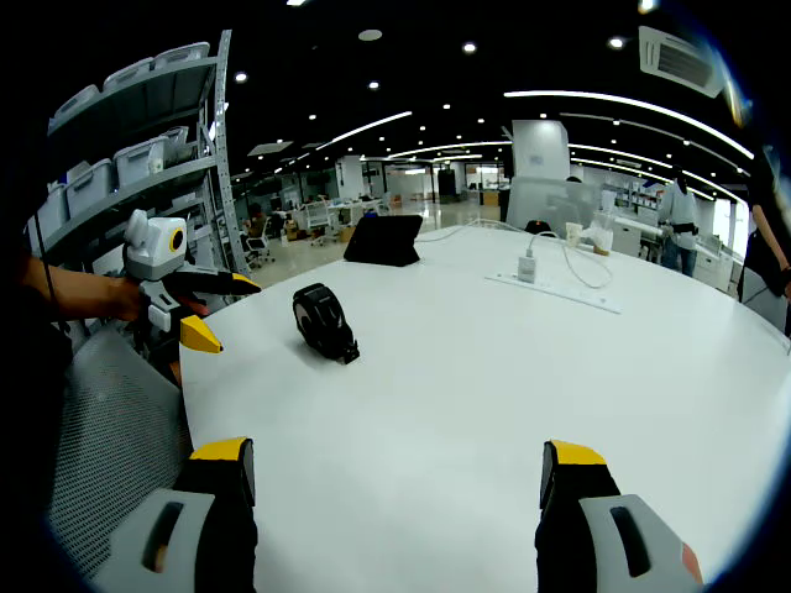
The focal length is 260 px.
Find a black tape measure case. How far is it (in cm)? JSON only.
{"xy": [325, 330], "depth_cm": 31.1}
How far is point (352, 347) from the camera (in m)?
0.324
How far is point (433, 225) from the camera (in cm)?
432.2
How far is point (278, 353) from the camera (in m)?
0.350
